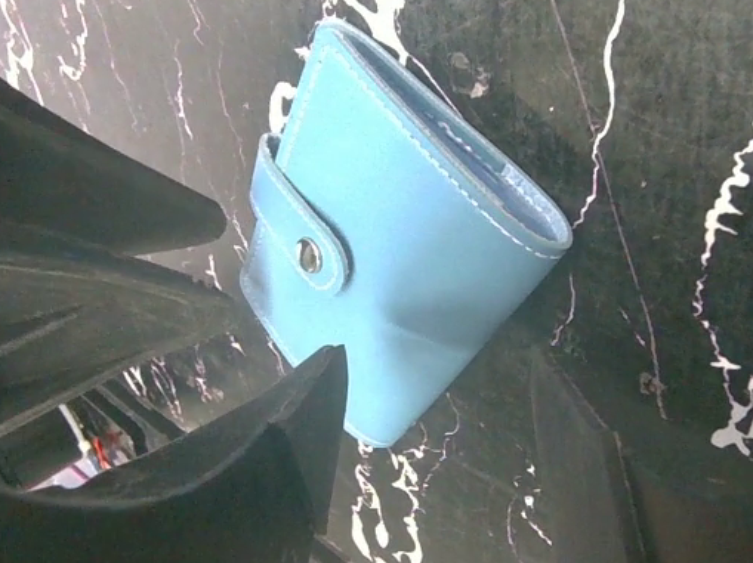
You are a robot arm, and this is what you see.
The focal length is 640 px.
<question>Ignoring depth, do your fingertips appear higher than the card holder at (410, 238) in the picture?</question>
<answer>no</answer>
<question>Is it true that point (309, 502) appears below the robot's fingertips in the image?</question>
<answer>yes</answer>
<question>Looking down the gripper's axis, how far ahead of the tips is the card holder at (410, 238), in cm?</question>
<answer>1.9</answer>
